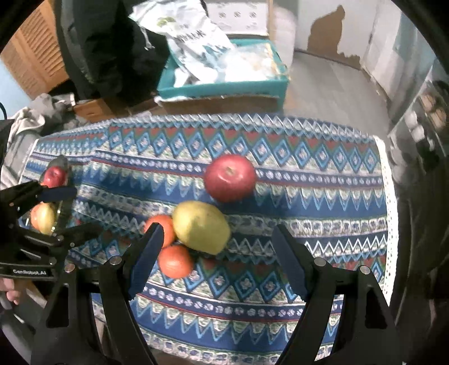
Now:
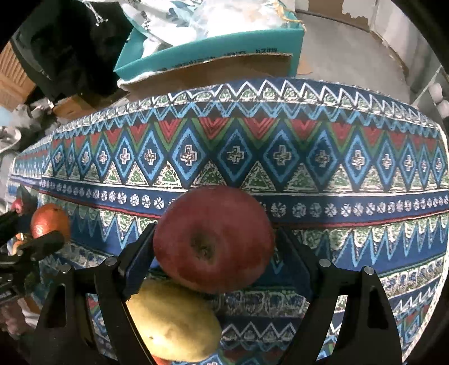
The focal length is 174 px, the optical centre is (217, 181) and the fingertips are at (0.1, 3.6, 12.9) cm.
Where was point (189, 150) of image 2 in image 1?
[218, 143]
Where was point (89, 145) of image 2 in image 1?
[148, 134]
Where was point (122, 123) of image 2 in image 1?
[179, 125]
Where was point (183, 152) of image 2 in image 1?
[214, 144]
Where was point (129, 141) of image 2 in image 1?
[182, 135]
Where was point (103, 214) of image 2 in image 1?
[156, 175]
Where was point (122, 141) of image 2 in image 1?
[177, 134]
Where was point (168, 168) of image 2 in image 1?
[205, 151]
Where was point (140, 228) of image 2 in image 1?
[183, 182]
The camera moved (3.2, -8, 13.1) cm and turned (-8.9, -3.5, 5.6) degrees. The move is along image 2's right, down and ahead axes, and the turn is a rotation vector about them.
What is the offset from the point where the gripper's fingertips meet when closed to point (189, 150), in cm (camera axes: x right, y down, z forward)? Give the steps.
In image 1: (218, 143)
Lens distortion: small
Corrected for the turn = (218, 143) rotated by (8.9, 3.5, -5.6) degrees = (224, 113)
Shift in y = 113 - 150 = -37 px
Pixels from centre = 113 - 181 = -68 px
Depth = (focal length * move down - pixels from centre * move ahead) / shift = (174 * (-8) - (-68) * 13.1) / (-37) = (-1392 - (-890.8)) / (-37) = -501.2 / (-37) = 13.5 cm
Right of the camera = (x - centre x) * depth / focal length = (189 - 217) * 13.5 / 174 = -2.2 cm
Down from the camera = (y - centre y) * depth / focal length = (150 - 181) * 13.5 / 174 = -2.4 cm
From the fingertips = (right, down, depth) - fingertips = (-2.2, -2.4, 13.5) - (0.1, 3.6, 12.9) = (-2.3, -6.0, 0.6) cm
If I closed now, would that point be between the fingertips? no
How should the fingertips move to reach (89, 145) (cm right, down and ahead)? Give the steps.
In image 1: (148, 134)
Lens distortion: too large to triangulate
Depth by eye ≈ 16.4 cm
Right of the camera ≈ -15.3 cm
Down from the camera ≈ -4.3 cm
From the fingertips = (right, down, depth) - fingertips = (-15.3, -4.3, 16.4) - (0.1, 3.6, 12.9) = (-15.4, -7.9, 3.5) cm
If I closed now, would that point be between the fingertips? no
